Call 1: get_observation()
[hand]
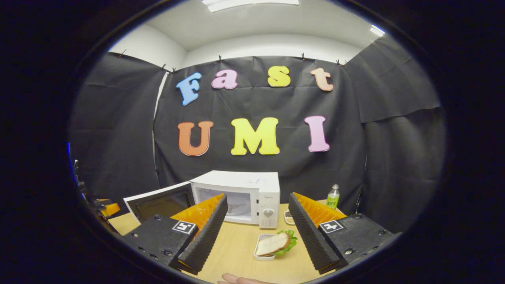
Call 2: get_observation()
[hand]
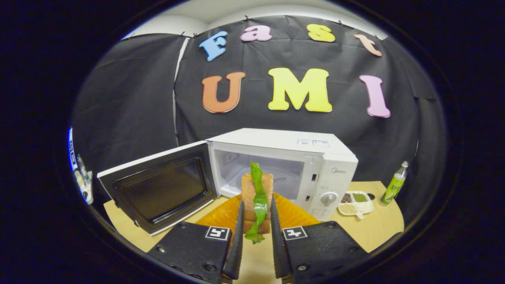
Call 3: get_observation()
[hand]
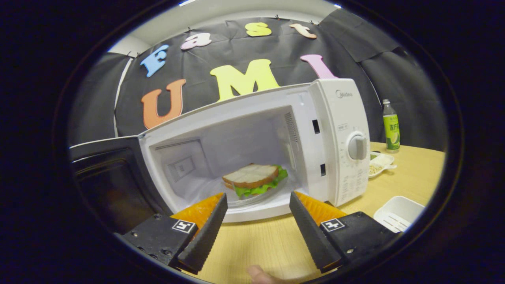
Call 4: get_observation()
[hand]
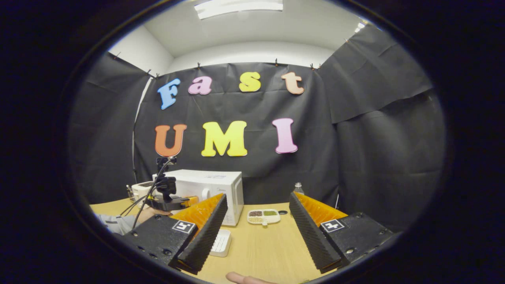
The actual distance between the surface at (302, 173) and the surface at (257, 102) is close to 28.9 inches.
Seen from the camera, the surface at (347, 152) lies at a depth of 27.7 inches.
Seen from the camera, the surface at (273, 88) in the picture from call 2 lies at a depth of 26.4 inches.
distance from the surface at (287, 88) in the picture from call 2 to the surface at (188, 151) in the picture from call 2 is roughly 24.9 inches
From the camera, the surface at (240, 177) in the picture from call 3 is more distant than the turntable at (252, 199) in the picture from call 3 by 2.5 inches.
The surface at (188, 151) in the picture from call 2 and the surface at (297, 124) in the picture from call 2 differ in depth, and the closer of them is the surface at (188, 151) in the picture from call 2.
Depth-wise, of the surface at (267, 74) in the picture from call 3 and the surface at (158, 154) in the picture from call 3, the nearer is the surface at (158, 154) in the picture from call 3.
